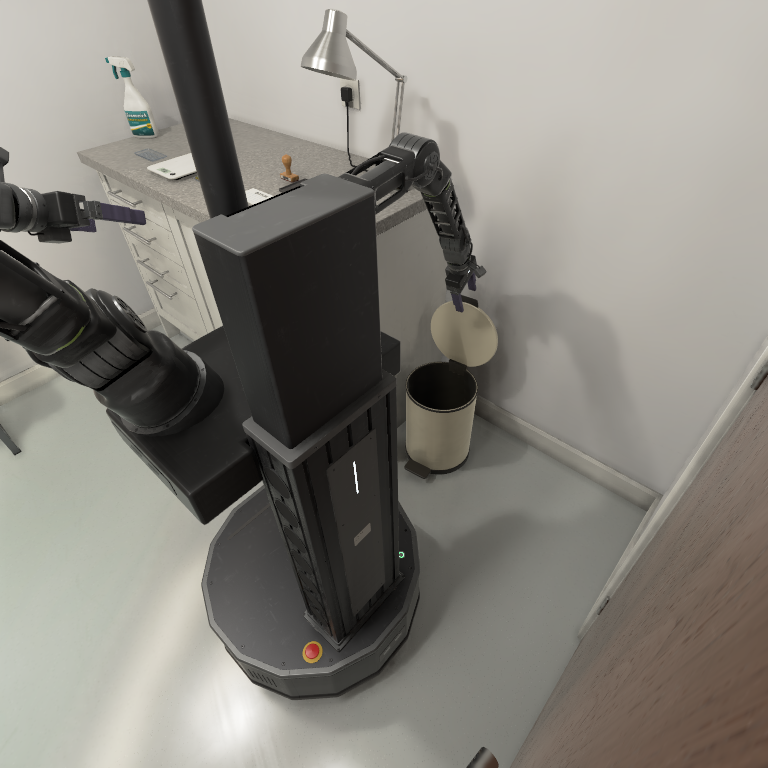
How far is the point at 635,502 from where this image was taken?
66.07 inches

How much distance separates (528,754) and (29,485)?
188.9 cm

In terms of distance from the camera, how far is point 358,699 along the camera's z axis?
1286mm

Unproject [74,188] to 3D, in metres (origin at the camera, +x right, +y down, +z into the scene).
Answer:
(-1.280, -0.808, 1.993)

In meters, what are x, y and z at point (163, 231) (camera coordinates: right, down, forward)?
(-0.808, -0.559, 1.766)

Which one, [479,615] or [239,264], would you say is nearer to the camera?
[239,264]

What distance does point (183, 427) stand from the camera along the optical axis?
29.76 inches

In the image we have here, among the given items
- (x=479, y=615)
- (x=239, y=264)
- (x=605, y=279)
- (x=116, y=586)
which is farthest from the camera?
(x=116, y=586)

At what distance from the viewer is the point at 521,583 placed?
149.8cm

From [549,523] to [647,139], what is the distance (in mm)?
1169

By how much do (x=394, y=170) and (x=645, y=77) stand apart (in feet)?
1.986

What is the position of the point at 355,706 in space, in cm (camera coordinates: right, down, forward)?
(-7.5, 85.3, 127.5)

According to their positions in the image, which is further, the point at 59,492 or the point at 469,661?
the point at 59,492

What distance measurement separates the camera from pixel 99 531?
5.492ft

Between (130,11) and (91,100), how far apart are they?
36.9 centimetres

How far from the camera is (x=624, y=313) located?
1.350m

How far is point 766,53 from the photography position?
89.2 centimetres

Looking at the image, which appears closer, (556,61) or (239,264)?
(239,264)

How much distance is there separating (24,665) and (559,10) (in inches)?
85.85

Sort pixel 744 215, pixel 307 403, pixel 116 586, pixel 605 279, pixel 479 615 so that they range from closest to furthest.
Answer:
pixel 307 403, pixel 744 215, pixel 605 279, pixel 479 615, pixel 116 586

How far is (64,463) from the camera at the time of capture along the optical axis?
1.896 meters

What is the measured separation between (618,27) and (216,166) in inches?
37.99

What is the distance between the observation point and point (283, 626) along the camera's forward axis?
118.7 cm
